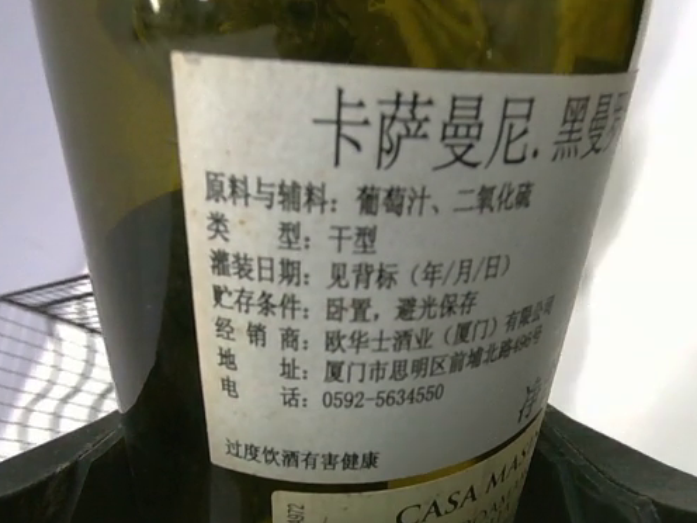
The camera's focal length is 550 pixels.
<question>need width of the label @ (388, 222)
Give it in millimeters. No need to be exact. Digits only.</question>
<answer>51</answer>
